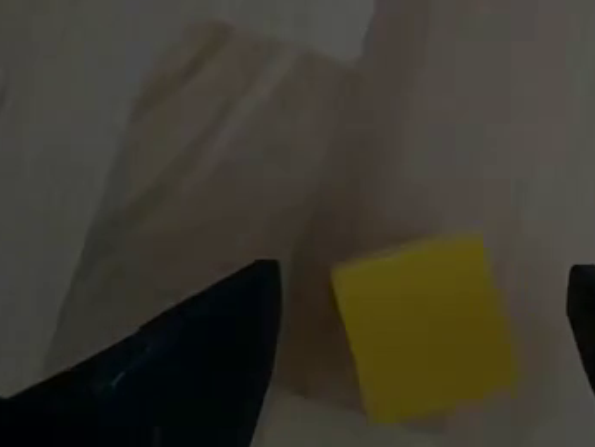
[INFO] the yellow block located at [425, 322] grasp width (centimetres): 3
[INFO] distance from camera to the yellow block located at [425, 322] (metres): 0.10
